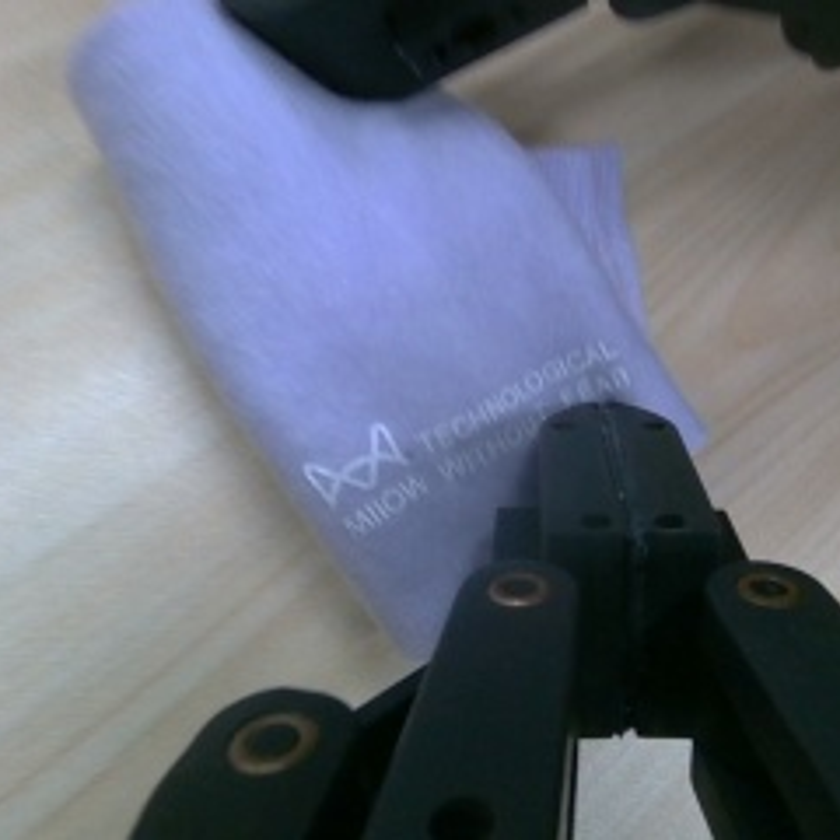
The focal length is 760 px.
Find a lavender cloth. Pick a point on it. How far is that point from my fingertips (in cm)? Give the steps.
Where the fingertips would meet: pixel (593, 470), depth ≈ 11.4 cm
Lavender cloth: pixel (390, 257), depth ≈ 9.5 cm
Ahead = object depth - fingertip depth = 9.5 - 11.4 = -1.9 cm
Right of the fingertips ≈ -2.7 cm
Down from the fingertips ≈ -2.8 cm
Straight-line distance = √(ahead² + right² + down²) = √((-1.9)² + (-2.7)² + (-2.8)²) = 4.3 cm
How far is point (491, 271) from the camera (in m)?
0.102
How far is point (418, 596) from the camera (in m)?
0.083
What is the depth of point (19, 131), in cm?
10.5
